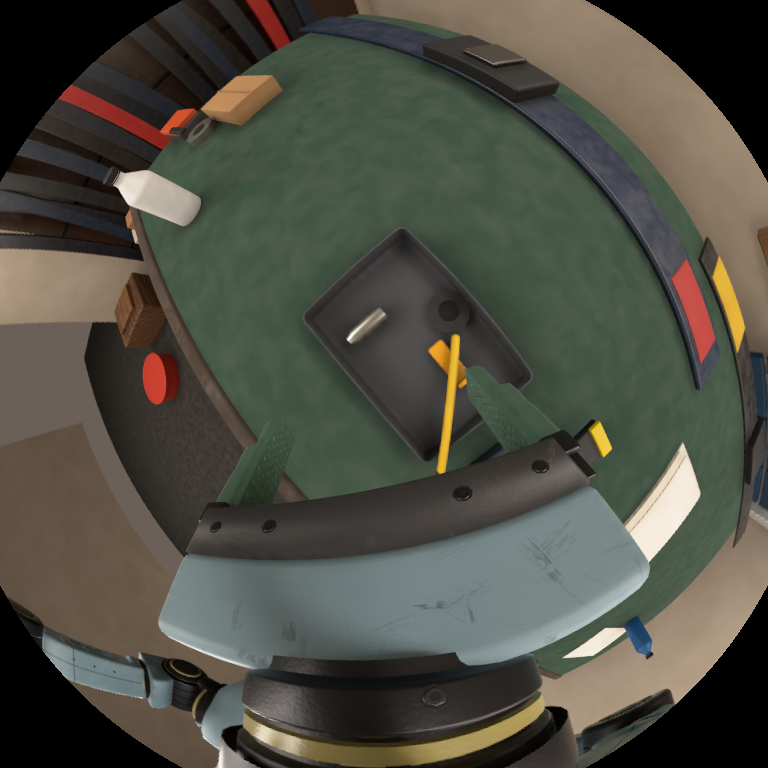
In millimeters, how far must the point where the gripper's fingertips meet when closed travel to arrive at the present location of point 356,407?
194

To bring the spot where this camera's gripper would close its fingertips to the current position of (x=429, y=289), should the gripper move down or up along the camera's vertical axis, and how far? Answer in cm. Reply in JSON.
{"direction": "up", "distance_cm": 13.0}

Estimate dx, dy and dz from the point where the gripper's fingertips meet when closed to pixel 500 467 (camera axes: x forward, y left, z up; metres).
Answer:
(-0.094, -0.034, -0.007)

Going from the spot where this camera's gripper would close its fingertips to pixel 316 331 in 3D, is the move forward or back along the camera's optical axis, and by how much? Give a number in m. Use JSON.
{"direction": "forward", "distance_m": 0.160}

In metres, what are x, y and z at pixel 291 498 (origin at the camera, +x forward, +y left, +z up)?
(0.376, 0.149, -0.185)

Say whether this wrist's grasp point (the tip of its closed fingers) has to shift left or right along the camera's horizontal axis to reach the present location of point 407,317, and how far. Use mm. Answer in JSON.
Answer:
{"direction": "right", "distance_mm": 34}

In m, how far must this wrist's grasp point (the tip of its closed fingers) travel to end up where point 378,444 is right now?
0.20

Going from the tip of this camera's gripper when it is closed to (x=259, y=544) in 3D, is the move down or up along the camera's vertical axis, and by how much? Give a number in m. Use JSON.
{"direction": "down", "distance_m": 0.027}

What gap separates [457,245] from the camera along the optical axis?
29.4 centimetres

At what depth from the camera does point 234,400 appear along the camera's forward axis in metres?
0.38

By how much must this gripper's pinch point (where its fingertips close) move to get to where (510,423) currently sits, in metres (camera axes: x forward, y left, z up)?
(-0.059, -0.055, -0.002)

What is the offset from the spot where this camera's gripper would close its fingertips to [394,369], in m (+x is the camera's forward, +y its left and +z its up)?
(0.173, -0.018, 0.032)

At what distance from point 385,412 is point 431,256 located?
0.20m

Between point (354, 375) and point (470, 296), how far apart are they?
0.543ft

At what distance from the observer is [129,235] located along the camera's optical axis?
912mm

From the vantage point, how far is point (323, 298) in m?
0.30

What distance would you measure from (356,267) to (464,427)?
0.24 metres

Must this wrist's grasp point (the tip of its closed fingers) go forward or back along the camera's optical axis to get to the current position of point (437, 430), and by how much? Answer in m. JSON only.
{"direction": "forward", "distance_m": 0.174}

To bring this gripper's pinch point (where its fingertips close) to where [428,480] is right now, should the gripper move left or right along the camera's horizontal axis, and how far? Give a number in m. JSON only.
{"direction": "right", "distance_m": 0.017}

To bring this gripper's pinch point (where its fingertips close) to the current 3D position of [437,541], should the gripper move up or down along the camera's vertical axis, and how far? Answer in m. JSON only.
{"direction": "down", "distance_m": 0.019}
